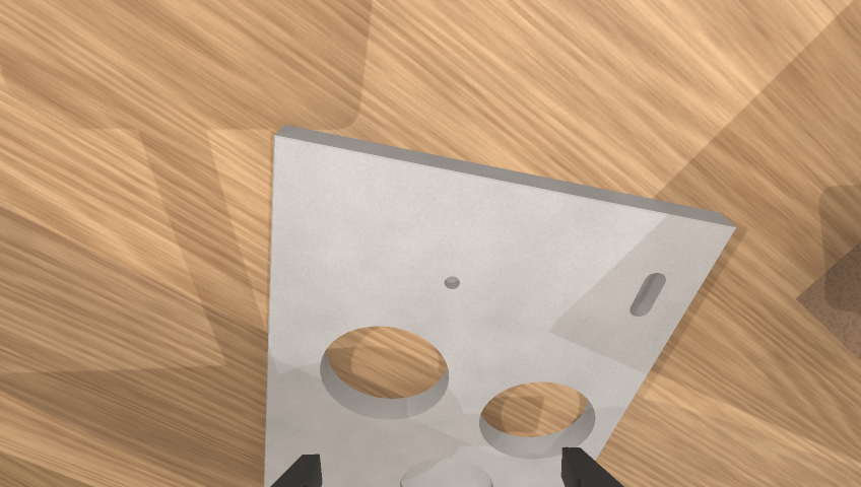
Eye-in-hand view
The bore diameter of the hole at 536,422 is 4.7 centimeters.
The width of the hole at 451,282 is 0.5 centimeters.
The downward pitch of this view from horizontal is 60 degrees.
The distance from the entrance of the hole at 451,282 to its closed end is 0.4 centimeters.
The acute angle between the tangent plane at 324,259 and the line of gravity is 90 degrees.
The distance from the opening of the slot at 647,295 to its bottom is 0.9 centimeters.
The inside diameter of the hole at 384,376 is 5.0 centimeters.
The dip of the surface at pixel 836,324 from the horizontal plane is 90 degrees.
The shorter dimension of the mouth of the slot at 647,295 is 0.7 centimeters.
